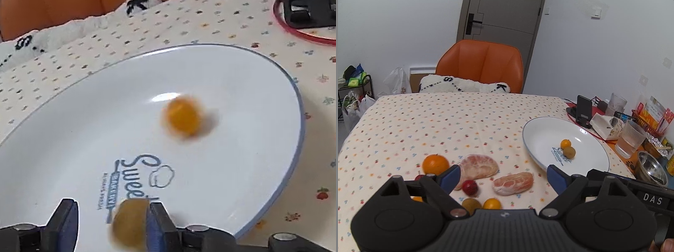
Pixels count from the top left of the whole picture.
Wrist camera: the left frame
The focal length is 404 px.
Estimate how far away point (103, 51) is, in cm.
46.1
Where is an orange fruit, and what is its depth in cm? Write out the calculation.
Location: (182, 116)
Edge pixels: (169, 128), (201, 107)
Apparent size = √((201 − 169)² + (128 − 107)²) = 38 px
Physical size ≈ 2.5 cm
Distance = focal length × physical size ÷ apparent size = 404 × 2.5 ÷ 38 = 26.6 cm
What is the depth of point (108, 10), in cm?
83.7
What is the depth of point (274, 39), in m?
0.322
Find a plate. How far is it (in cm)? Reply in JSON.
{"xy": [44, 178], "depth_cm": 27.9}
